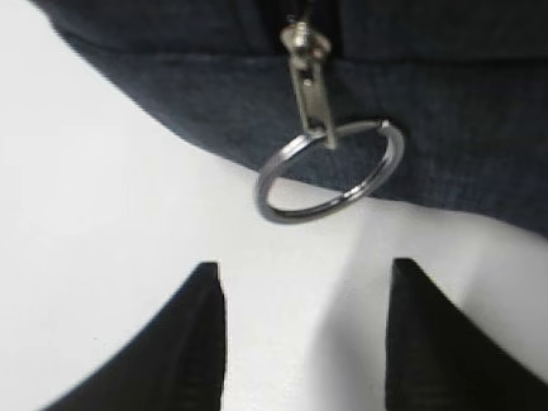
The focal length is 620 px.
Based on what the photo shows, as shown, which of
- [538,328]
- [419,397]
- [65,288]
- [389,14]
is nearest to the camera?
[389,14]

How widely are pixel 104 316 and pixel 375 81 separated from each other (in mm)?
130

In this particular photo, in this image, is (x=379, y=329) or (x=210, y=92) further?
(x=379, y=329)

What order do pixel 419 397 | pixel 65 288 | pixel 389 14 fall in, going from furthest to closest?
pixel 65 288 > pixel 419 397 > pixel 389 14

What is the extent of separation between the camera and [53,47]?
8.87 inches

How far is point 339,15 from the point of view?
7.5 centimetres

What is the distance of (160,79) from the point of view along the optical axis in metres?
0.10

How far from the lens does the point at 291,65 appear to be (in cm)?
8.8

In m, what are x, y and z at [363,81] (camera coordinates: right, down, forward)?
(0.013, -0.019, 0.091)

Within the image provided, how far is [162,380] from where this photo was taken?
8.2 centimetres

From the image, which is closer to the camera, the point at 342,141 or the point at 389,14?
the point at 389,14

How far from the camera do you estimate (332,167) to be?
135 mm

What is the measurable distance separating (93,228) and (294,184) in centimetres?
6.7

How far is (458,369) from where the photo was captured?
8.2 cm

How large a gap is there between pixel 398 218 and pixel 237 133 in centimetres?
6.4

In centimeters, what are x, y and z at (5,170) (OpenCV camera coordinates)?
(-9.1, -1.2, 21.7)

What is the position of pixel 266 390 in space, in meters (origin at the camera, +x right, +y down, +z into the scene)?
(-0.002, 0.050, 0.171)

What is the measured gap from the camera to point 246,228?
184mm

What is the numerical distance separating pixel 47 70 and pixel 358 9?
0.585ft

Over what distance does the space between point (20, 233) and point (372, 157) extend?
0.441 ft

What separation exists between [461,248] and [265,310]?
57mm

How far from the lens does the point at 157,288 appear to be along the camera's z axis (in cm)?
18.8
